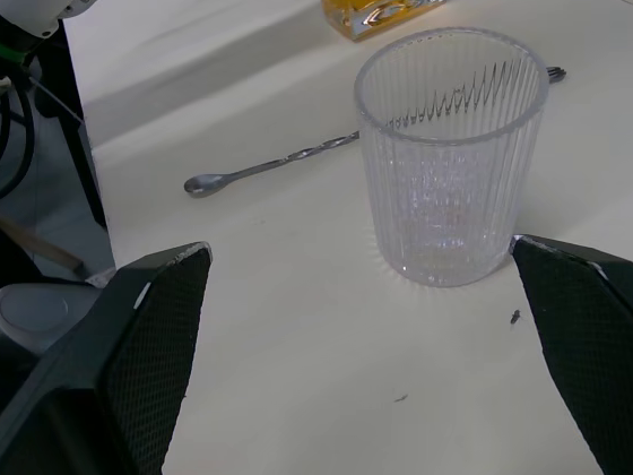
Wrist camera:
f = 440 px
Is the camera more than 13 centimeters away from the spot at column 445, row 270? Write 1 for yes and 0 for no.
1
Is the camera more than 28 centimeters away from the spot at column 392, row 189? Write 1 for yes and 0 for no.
0
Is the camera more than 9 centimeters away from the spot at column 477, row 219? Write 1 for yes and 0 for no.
1
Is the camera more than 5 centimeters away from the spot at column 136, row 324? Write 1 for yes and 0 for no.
1
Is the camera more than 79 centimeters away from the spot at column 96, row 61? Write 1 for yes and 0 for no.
0
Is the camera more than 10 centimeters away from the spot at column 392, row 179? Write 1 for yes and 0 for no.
1
